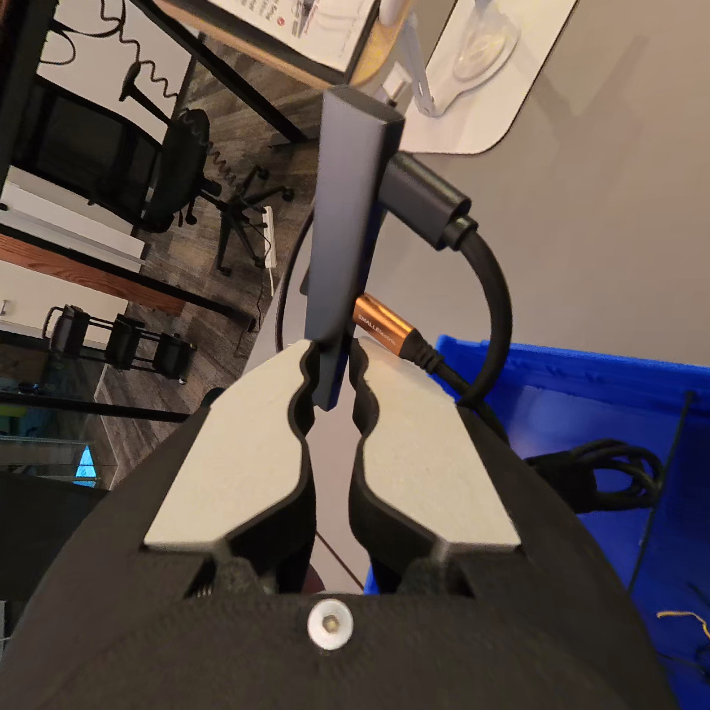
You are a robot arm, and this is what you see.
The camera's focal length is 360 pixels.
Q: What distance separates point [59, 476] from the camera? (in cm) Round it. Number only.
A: 294
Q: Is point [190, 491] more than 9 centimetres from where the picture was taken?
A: No
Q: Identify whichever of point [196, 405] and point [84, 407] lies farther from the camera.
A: point [196, 405]
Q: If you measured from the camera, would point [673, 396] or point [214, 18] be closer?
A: point [673, 396]
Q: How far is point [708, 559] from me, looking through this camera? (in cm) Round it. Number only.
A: 24
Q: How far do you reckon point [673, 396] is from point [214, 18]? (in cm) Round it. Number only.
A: 45
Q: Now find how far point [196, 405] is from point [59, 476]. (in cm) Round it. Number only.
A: 195
